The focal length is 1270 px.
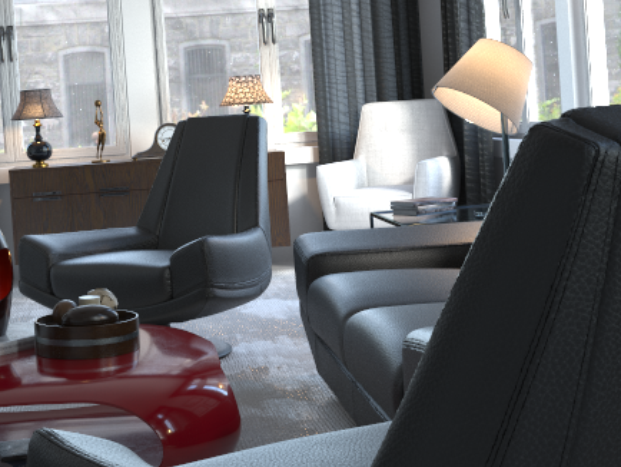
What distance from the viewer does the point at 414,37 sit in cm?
687

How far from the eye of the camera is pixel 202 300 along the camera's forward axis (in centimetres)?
395

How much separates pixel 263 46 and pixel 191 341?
3978 mm

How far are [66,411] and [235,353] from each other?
103 cm

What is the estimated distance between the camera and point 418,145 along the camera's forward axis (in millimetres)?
6630

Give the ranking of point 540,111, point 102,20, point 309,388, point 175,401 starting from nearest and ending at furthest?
point 175,401
point 309,388
point 540,111
point 102,20

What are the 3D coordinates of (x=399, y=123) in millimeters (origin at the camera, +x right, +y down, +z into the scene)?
(459, -570, 6663)

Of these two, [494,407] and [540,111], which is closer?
[494,407]

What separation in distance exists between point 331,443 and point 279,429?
5.09 ft

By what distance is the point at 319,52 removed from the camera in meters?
6.76

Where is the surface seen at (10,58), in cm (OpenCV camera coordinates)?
(-160, -93, 661)

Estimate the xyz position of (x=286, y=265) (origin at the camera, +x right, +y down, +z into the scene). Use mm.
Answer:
(-128, 168, 6747)

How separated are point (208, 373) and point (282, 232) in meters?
3.67

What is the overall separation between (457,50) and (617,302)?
18.1 feet

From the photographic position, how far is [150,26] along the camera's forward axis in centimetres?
677

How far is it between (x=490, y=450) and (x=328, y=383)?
2417 mm

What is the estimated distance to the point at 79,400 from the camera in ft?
8.53

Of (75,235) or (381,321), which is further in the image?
(75,235)

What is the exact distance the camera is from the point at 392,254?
379cm

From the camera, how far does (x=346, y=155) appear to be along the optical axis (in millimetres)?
6856

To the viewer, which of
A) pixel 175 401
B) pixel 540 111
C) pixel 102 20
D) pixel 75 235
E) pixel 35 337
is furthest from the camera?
pixel 102 20

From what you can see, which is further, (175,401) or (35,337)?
(35,337)

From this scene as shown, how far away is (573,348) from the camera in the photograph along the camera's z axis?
3.78 ft
